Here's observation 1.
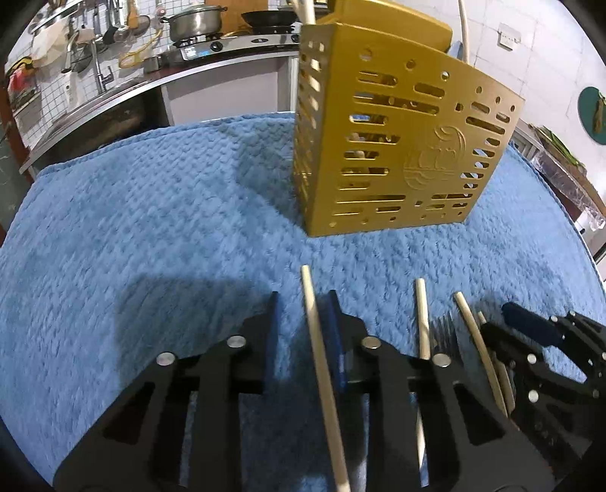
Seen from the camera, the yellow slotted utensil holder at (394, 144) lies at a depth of 10.9 centimetres.
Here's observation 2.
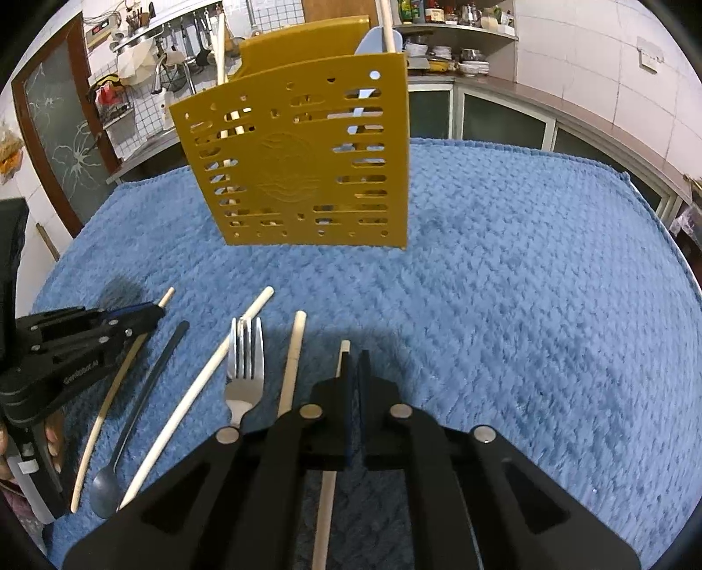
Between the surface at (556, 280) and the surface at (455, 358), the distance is 10.5 centimetres.
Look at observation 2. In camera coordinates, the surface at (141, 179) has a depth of 77.0 centimetres.
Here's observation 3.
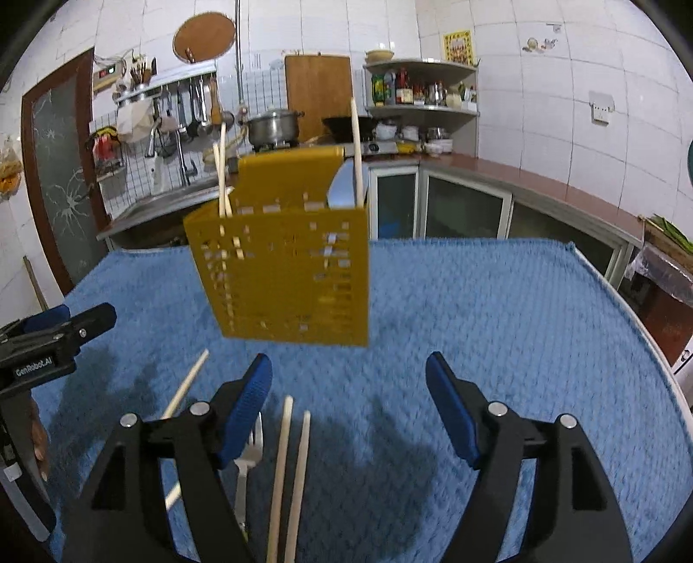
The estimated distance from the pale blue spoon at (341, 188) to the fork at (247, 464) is 23.8 centimetres.
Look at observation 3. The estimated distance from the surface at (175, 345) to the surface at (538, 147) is 170.4 centimetres.
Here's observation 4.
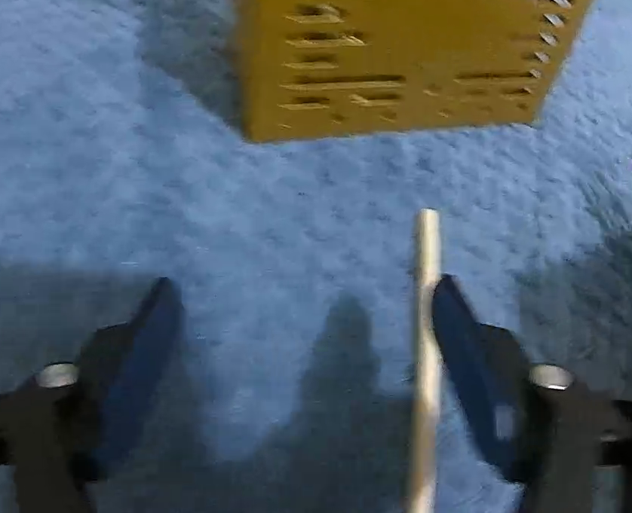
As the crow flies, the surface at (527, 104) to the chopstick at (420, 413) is 15.8 centimetres.
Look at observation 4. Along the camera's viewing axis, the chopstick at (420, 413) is 14.4 centimetres out.
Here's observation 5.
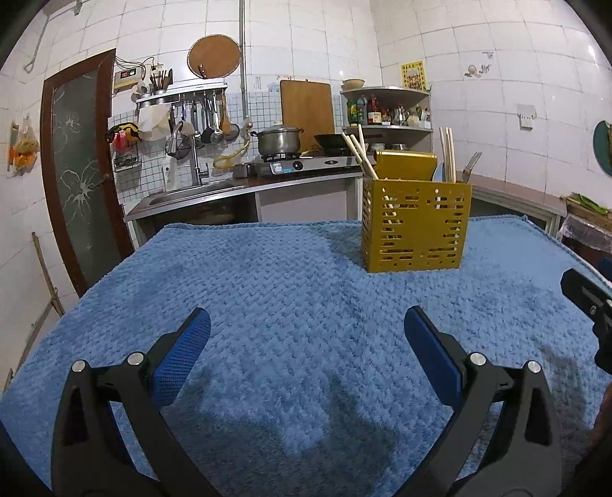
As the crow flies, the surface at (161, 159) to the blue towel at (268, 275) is 137.5 centimetres.
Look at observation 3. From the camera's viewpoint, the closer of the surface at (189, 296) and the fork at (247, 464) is the fork at (247, 464).
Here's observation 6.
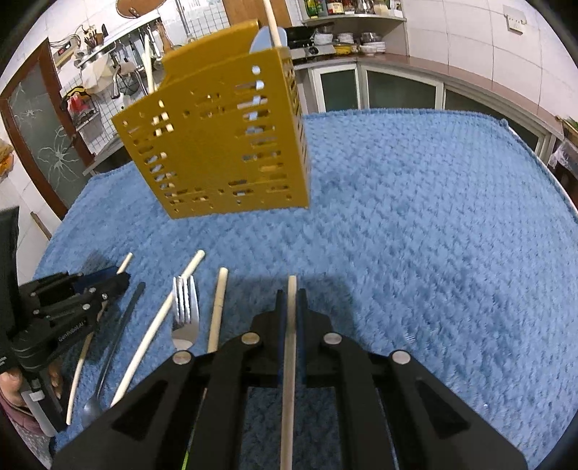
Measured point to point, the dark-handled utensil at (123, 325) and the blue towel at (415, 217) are 26.2 centimetres apart.
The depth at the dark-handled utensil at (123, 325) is 14.1 centimetres.
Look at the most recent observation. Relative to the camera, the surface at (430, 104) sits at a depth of 71.4 centimetres.
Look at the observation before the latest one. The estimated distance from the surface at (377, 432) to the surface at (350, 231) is 37.7 centimetres.
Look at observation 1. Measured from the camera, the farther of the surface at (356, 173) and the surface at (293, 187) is the surface at (293, 187).
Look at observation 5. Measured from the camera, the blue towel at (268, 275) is 32.7 centimetres away.
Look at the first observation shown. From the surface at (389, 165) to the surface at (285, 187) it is 9.2 centimetres.
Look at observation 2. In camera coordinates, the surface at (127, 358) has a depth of 14.3 centimetres.
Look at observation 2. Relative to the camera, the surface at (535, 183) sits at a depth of 23.7 centimetres.
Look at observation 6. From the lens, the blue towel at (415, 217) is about 15.8 centimetres away.
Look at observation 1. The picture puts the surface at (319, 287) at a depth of 13.6 centimetres.
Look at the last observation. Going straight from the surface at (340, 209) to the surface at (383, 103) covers 118.9 centimetres.
